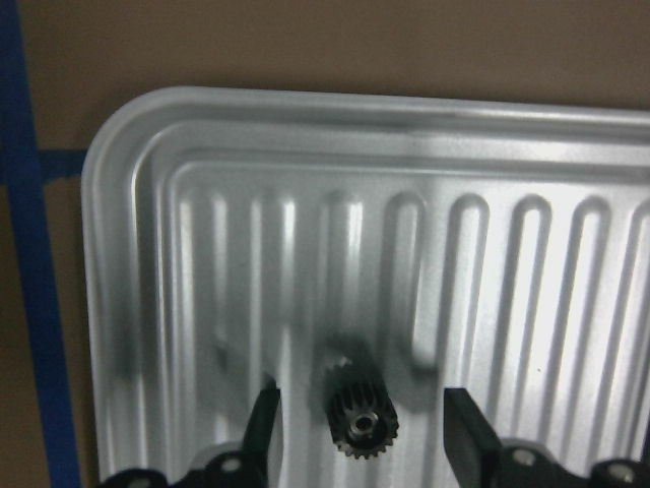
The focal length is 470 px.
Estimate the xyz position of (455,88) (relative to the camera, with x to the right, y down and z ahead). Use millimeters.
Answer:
(37, -46, 141)

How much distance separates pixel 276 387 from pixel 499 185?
9.6 centimetres

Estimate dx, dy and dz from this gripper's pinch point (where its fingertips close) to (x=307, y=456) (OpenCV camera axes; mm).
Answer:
(-19, 14, 0)

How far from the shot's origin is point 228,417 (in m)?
0.15

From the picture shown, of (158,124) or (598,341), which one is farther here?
(598,341)

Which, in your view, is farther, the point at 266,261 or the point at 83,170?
the point at 266,261

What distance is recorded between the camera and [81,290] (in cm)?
14.2

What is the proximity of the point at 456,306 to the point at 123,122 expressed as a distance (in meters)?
0.11

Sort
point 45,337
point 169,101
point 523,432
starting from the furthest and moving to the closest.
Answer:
point 523,432 > point 45,337 > point 169,101

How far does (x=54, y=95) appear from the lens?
13.0 cm

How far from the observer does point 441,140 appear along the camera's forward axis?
0.464ft

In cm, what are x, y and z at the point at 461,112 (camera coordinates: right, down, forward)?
(3.8, -3.8, 13.8)

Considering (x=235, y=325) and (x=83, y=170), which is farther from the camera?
(x=235, y=325)

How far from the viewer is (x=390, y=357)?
155 millimetres

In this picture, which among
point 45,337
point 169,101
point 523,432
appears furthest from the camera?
point 523,432

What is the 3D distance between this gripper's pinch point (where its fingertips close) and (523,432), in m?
0.06

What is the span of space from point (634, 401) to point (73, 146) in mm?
205

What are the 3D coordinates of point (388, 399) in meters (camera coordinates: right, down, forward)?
(0.019, 0.051, 0.152)

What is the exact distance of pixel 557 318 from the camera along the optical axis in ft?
0.52

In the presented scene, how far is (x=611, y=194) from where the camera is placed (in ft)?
0.49

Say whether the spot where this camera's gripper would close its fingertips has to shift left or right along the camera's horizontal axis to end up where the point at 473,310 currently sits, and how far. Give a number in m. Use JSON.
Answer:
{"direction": "right", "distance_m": 0.036}

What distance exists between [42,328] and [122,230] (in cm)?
4.2

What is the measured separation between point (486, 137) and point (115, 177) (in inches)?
4.28

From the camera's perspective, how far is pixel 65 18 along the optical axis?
126 mm

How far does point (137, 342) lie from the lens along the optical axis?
0.472 ft

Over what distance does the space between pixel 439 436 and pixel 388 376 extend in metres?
0.03
